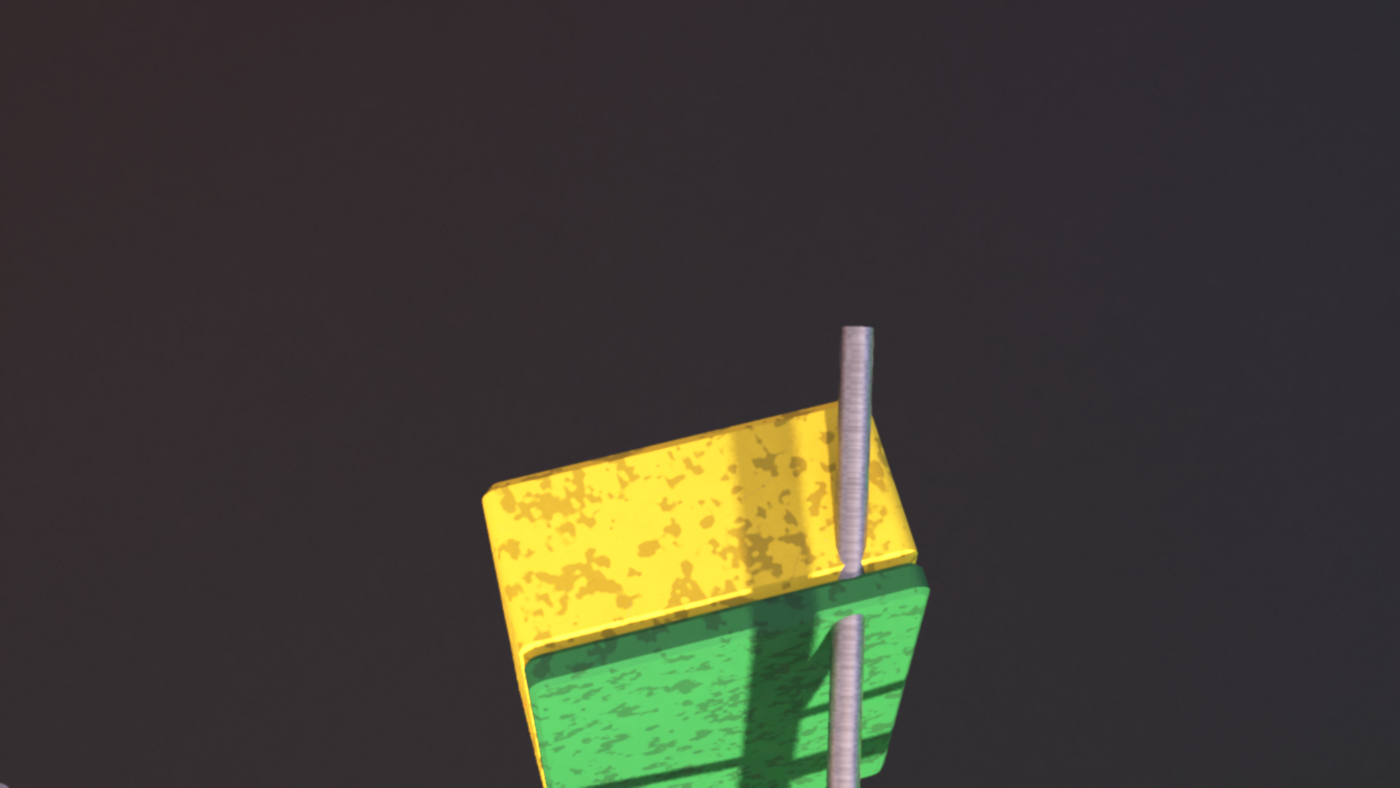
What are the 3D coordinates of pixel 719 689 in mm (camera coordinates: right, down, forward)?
(3, 53, 409)

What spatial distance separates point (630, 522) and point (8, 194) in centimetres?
146.0

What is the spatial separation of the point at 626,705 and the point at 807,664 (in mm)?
33

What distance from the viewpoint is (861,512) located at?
0.394 metres

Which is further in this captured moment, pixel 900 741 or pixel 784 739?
pixel 900 741

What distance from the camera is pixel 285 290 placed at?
1718 millimetres

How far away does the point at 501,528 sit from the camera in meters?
0.396

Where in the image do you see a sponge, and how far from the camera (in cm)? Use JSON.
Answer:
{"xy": [701, 608], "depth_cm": 39.1}

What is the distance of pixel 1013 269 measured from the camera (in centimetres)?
173.5

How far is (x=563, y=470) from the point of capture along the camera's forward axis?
0.401m

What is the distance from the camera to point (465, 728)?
1.571 m

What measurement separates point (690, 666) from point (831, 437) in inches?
1.86

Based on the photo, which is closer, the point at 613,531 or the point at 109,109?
the point at 613,531

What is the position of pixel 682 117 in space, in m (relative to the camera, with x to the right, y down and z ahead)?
(-0.014, -0.216, 1.791)

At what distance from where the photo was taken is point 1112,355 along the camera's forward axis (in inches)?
67.08

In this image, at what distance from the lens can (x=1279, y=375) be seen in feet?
5.573

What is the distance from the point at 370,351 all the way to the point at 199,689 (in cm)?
28.1

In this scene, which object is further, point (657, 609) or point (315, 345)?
point (315, 345)
